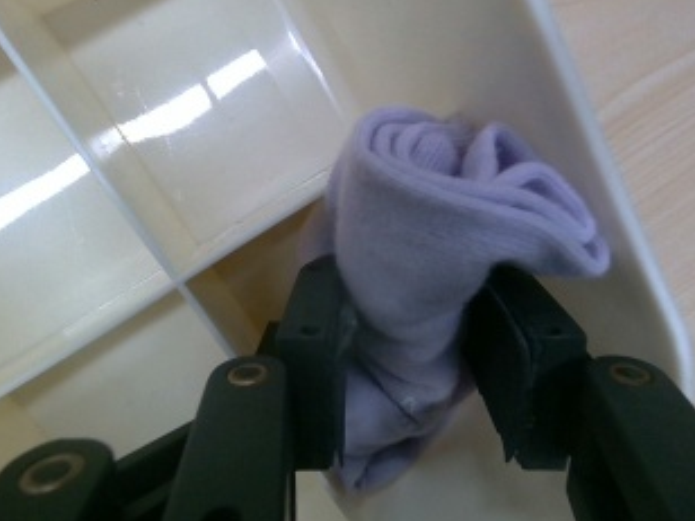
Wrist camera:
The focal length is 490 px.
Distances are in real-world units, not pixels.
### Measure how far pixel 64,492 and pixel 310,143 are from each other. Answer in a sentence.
In the real scene, pixel 64,492 and pixel 310,143 are separated by 97 mm, point to point.

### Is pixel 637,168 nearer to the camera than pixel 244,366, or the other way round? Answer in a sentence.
Weighing pixel 244,366 against pixel 637,168 for camera distance, the nearer is pixel 244,366.

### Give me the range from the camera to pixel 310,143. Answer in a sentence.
By my estimate, pixel 310,143 is 129 mm from the camera.

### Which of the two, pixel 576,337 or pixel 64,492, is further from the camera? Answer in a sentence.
Between pixel 576,337 and pixel 64,492, the more distant from the lens is pixel 576,337.

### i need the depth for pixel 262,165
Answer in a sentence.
Relative to the camera, pixel 262,165 sits at a depth of 127 mm.

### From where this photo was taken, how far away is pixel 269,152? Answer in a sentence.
The z-distance from the camera to pixel 269,152 is 127 mm.

